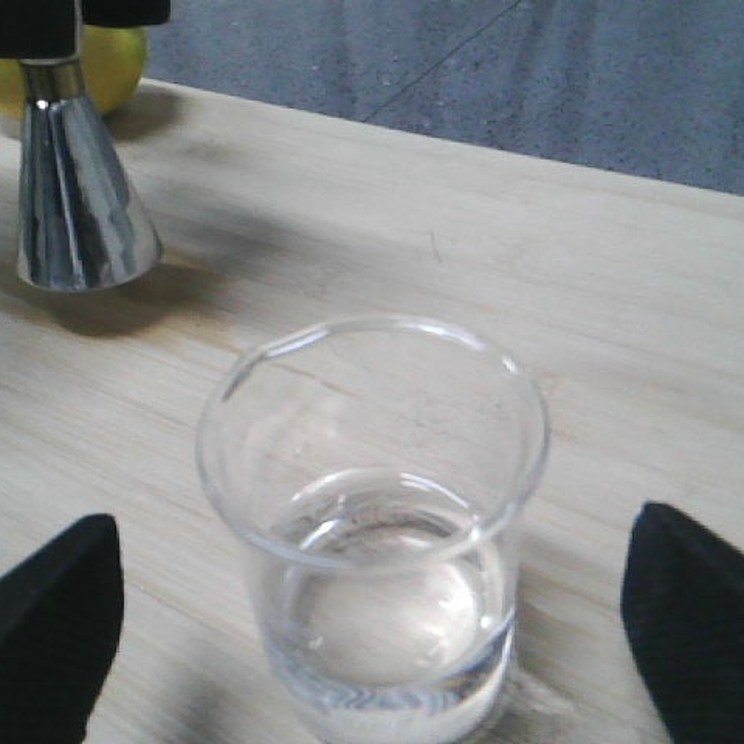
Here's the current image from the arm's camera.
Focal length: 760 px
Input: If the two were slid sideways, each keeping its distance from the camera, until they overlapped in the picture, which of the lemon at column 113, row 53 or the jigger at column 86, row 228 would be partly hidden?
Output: The lemon
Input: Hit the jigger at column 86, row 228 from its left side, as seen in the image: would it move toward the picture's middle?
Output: Yes
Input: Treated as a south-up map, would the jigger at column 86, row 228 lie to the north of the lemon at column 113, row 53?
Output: Yes
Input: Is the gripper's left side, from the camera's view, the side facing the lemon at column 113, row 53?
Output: Yes
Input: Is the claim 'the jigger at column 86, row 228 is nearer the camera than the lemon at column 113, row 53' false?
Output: No
